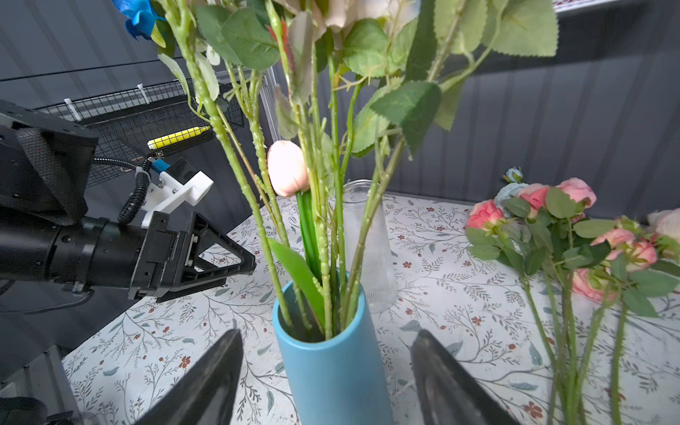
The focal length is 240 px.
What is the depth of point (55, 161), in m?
0.17
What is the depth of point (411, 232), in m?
0.55
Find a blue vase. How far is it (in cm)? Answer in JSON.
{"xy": [334, 370], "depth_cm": 15.8}
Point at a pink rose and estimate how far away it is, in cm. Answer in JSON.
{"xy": [572, 186], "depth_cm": 40.8}
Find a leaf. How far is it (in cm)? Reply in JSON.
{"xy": [404, 114], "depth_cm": 9.8}
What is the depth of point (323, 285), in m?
0.16
